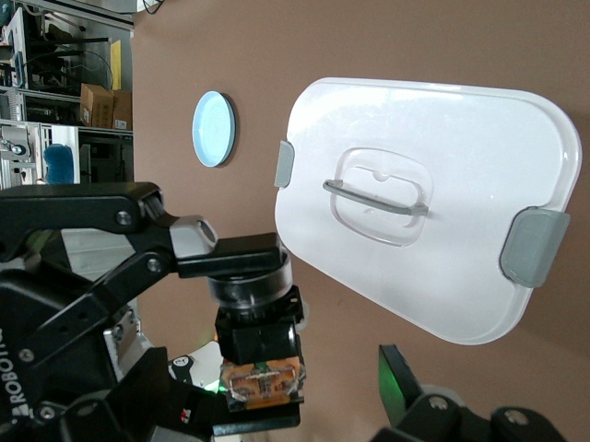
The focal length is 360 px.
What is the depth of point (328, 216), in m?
0.443
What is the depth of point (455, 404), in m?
0.103
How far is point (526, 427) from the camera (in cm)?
9.1
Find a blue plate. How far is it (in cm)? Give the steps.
Location: (214, 120)
Endpoints: (213, 91), (213, 166)
Size in pixels = 166 − 91 = 75 px
True size ≈ 18.4 cm
Distance = focal length × true size / size in pixels = 360 × 18.4 / 75 = 88.3 cm
